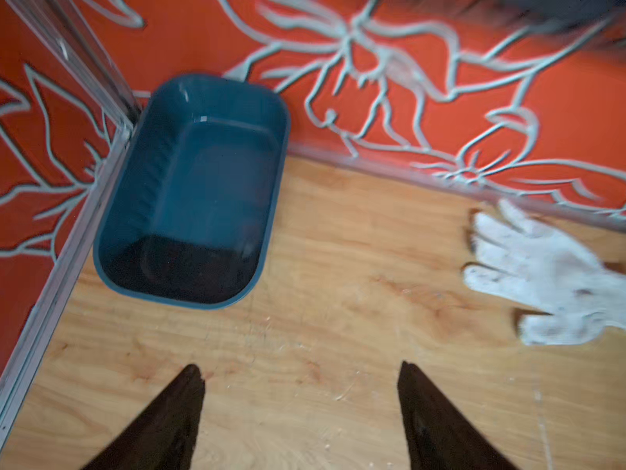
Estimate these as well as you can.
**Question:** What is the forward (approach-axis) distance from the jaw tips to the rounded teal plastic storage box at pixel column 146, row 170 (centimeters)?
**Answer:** 24.2 centimeters

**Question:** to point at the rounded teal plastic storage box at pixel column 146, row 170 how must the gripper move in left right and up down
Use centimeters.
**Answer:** 17.8 centimeters to the left and 0.4 centimeters up

